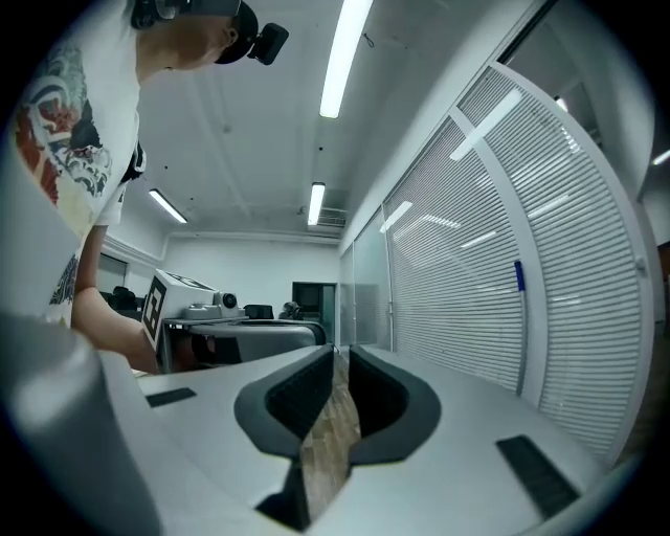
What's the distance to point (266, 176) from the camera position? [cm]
294.2 centimeters
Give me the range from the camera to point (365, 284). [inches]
96.2 inches
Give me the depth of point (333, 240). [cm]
447.5 centimeters
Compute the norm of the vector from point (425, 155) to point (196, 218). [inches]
222.2 inches
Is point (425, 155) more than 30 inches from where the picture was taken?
Yep
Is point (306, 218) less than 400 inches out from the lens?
Yep
